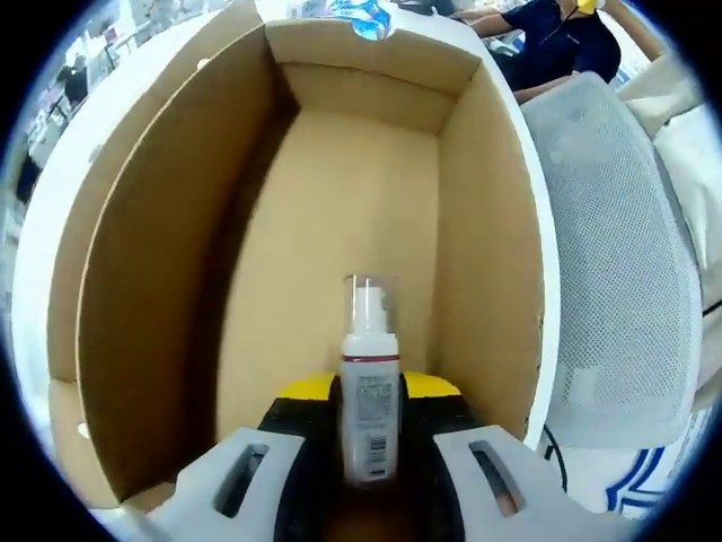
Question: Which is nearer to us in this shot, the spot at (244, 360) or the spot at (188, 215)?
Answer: The spot at (188, 215)

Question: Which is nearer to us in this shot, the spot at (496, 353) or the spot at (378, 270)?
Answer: The spot at (496, 353)

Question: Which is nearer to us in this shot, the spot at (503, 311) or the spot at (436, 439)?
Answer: The spot at (436, 439)

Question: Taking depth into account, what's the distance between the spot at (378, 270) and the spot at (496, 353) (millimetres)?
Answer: 86 mm

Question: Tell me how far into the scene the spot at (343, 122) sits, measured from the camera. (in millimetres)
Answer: 172 mm

